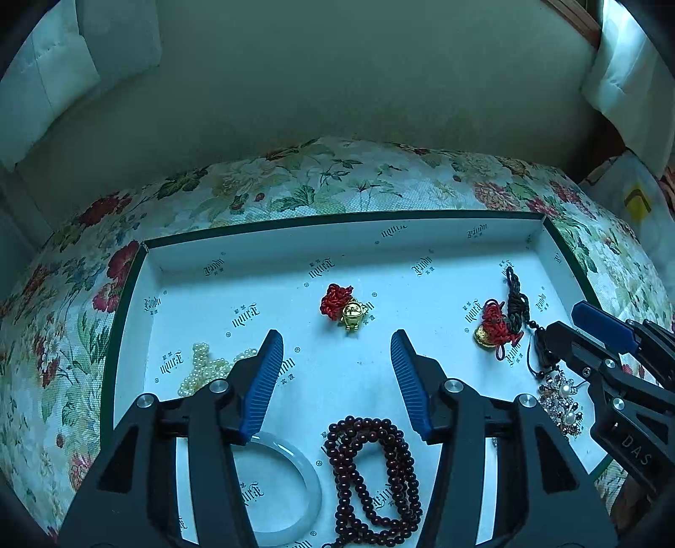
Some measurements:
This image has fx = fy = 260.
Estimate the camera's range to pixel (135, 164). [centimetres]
27.0
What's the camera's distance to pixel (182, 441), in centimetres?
10.4
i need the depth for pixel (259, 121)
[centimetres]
29.4
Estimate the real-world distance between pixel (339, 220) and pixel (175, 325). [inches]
5.1
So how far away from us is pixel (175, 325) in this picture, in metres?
0.146
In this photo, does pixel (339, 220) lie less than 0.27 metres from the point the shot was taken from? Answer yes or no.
yes
